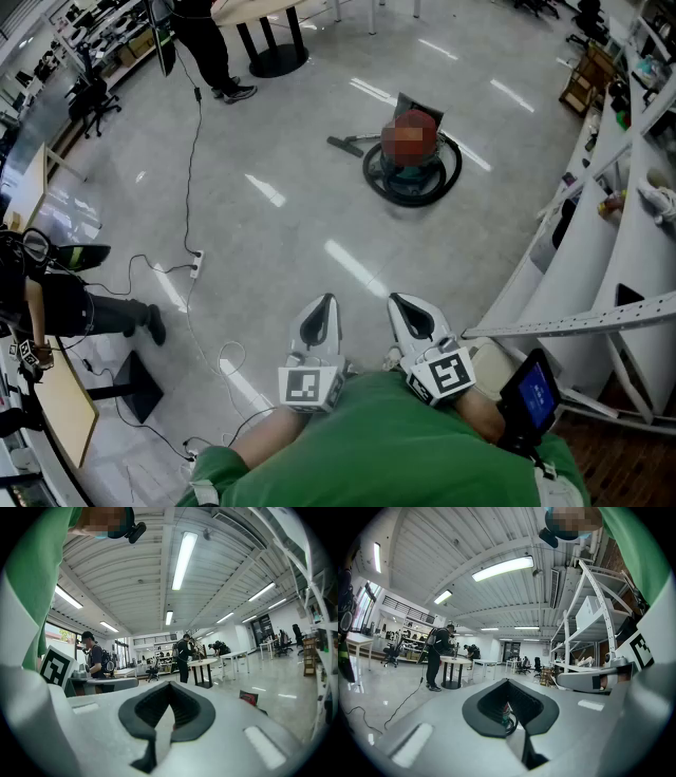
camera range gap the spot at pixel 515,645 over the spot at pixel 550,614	11 feet
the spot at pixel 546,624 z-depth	13 feet
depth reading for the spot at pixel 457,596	8 feet
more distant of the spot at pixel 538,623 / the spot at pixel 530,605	the spot at pixel 538,623
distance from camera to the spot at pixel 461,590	7 feet
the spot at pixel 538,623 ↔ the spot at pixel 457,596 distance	13 feet
